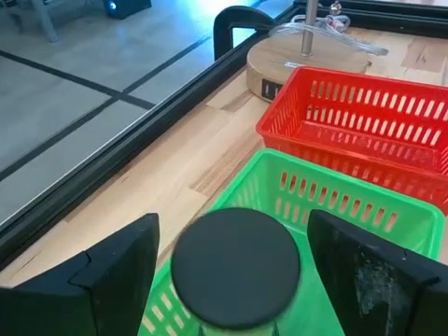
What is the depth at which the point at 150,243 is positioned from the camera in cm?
9.1

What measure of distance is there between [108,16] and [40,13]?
72.0cm

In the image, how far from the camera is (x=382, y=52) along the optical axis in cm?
38.3

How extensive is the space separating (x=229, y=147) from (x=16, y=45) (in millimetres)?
3434

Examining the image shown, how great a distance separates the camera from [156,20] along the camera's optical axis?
3012mm

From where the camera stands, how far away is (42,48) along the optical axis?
8.948 ft

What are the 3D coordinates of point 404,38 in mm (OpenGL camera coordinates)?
(267, 193, -458)

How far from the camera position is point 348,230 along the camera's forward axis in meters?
0.089

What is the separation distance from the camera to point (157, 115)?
0.324 meters

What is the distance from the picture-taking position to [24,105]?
2027mm

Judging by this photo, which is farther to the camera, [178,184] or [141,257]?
[178,184]

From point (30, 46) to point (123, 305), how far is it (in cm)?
347.1

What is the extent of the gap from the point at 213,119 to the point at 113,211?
150mm

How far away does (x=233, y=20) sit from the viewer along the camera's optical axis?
0.472 metres

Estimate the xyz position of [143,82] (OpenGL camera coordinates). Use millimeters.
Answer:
(-577, 608, -2130)

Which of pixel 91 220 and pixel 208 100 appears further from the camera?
pixel 208 100

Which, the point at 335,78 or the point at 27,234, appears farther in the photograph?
the point at 335,78

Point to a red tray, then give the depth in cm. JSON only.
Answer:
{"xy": [381, 126], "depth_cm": 29.0}
